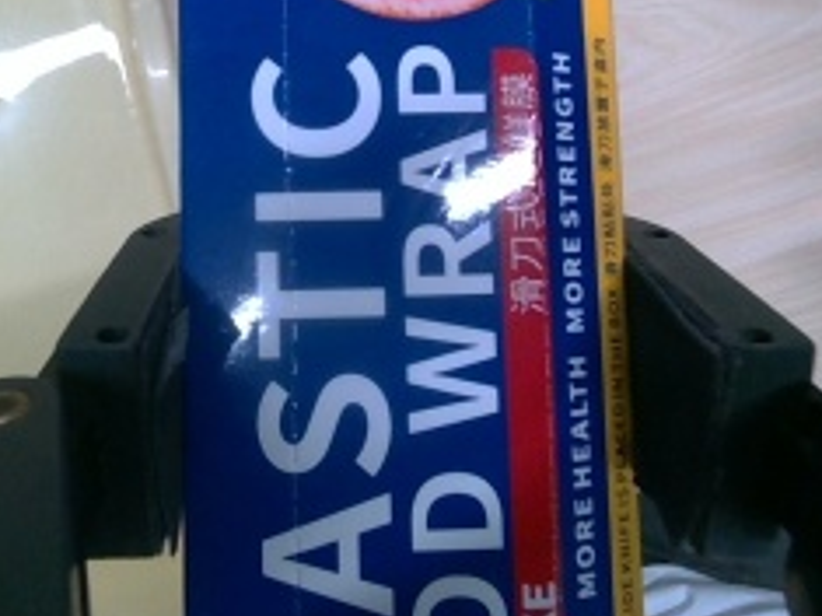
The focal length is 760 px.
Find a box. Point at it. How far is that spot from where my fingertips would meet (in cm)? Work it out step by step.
Where the fingertips would meet: pixel (386, 271), depth ~ 11.4 cm
Box: pixel (411, 491), depth ~ 8.3 cm
Ahead = object depth - fingertip depth = 8.3 - 11.4 = -3.1 cm
Right of the fingertips ~ 0.0 cm
Down from the fingertips ~ 2.2 cm
Straight-line distance = sqrt(ahead**2 + right**2 + down**2) = sqrt((-3.1)**2 + 0.0**2 + 2.2**2) = 3.8 cm
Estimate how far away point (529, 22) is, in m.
0.09
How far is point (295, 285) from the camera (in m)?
0.08
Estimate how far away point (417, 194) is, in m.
0.09
